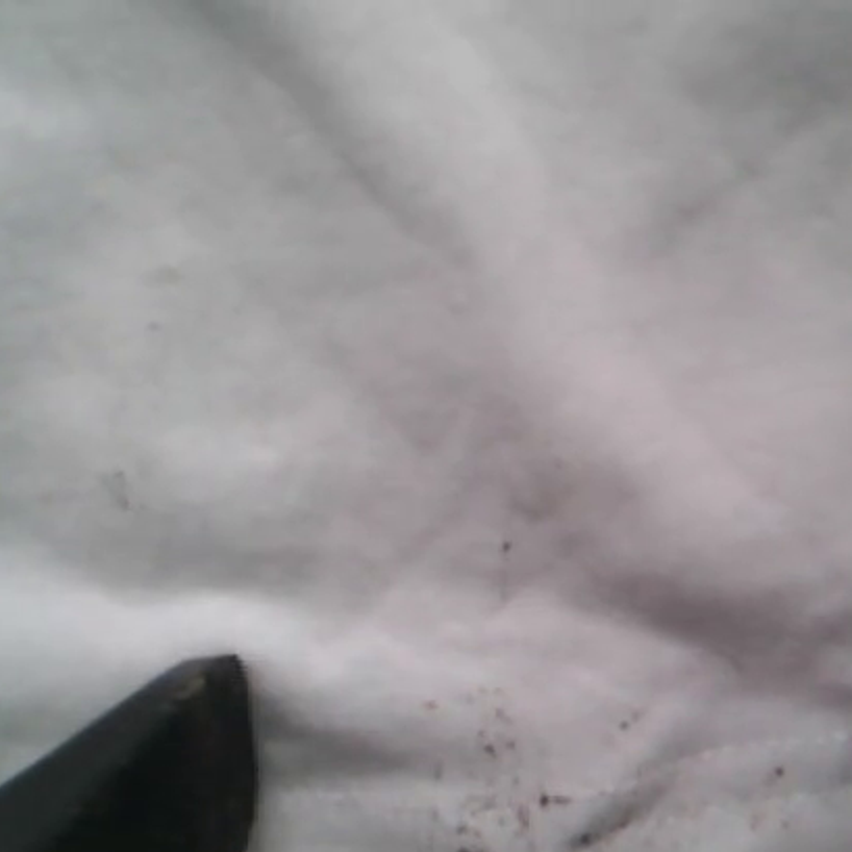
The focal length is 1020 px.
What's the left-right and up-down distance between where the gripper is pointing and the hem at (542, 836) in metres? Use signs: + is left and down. [0.006, 0.013]
